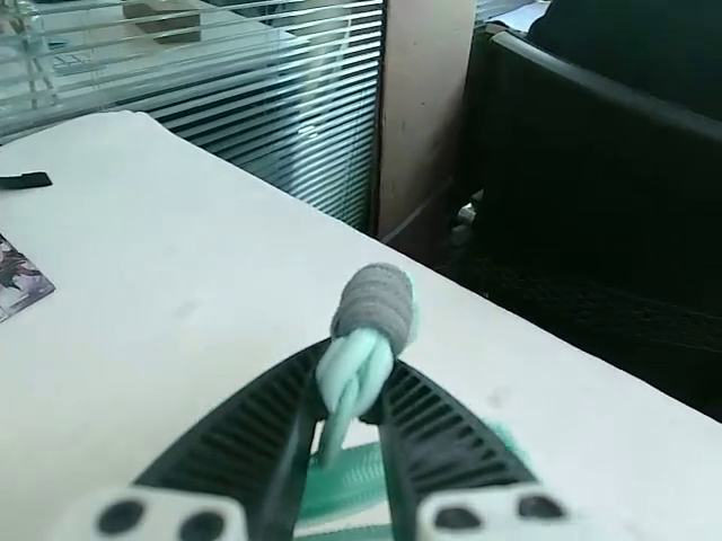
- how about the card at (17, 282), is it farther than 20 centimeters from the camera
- yep
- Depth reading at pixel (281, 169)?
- 99.9 centimeters
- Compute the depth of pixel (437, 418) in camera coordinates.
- 10.4 centimeters
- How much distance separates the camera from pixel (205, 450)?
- 9.1 centimeters
